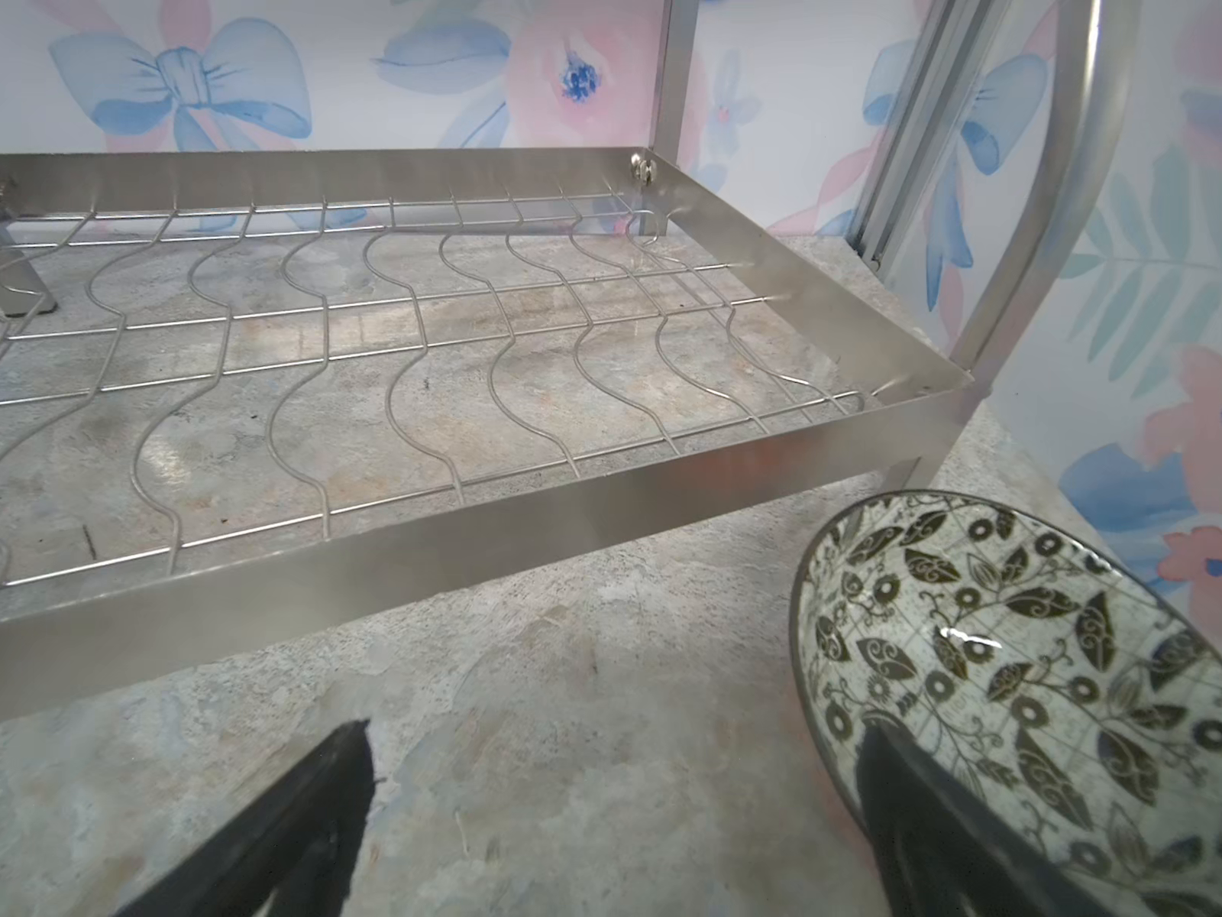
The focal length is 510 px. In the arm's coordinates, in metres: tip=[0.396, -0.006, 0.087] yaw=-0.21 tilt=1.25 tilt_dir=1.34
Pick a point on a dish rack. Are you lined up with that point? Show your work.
Dish rack: pixel (308, 390)
Where the gripper would land, going straight down: (594, 843)
Error right in the image: about -0.148 m
Error up in the image: about 0.174 m
Image right, in the arm's axes = (cos(yaw), sin(yaw)) = (cos(-0.21), sin(-0.21)) = (0.978, -0.208)
Image up, in the arm's axes = (-sin(yaw), cos(yaw)) = (0.208, 0.978)
Move = error right * image right + error up * image up = -0.148 * (0.978, -0.208) + 0.174 * (0.208, 0.978) = (-0.109, 0.201) m
New position = tip + move = (0.396, -0.006) + (-0.109, 0.201) = (0.287, 0.195) m
Distance to move = sqrt((-0.109)^2 + 0.201^2) = 0.229 m
Lined up (within 0.02 m)? 0.229 >= 0.02, so no
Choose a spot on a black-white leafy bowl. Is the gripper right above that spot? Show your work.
Black-white leafy bowl: pixel (970, 632)
Where the gripper would land, going straight down: (594, 843)
Error right in the image: about 0.127 m
Error up in the image: about 0.053 m
Image right, in the arm's axes = (cos(yaw), sin(yaw)) = (cos(-0.21), sin(-0.21)) = (0.978, -0.208)
Image up, in the arm's axes = (-sin(yaw), cos(yaw)) = (0.208, 0.978)
Move = error right * image right + error up * image up = 0.127 * (0.978, -0.208) + 0.053 * (0.208, 0.978) = (0.135, 0.025) m
New position = tip + move = (0.396, -0.006) + (0.135, 0.025) = (0.531, 0.019) m
Distance to move = sqrt(0.135^2 + 0.025^2) = 0.137 m
Lined up (within 0.02 m)? 0.137 >= 0.02, so no
